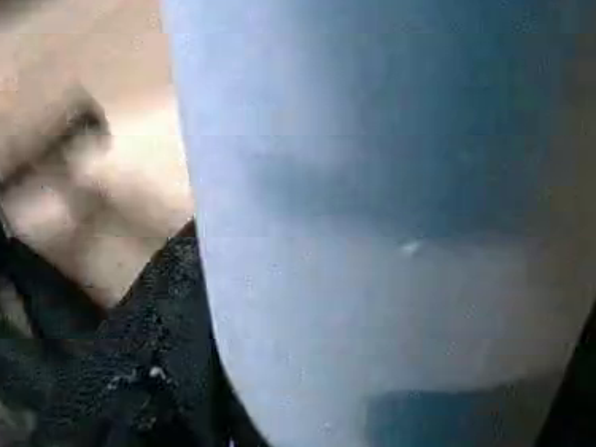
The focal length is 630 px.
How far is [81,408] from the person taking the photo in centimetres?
6.3

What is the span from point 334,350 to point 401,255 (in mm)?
13

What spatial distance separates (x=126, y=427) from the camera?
62mm

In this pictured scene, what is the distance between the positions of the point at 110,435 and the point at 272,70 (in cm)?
3.8

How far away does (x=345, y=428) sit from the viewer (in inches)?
2.58

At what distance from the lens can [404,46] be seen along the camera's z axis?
4.3 centimetres

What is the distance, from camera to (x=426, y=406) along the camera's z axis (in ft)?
0.206

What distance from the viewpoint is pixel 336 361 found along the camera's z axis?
61 mm

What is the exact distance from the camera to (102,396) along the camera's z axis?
0.064 m

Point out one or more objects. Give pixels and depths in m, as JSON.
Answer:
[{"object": "leg", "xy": [417, 123], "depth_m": 0.046}]

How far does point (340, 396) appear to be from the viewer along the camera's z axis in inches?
2.50

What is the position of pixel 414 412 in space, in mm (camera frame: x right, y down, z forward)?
(12, 19, 63)

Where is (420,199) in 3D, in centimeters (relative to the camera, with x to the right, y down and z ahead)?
(1.0, -0.2, 5.0)
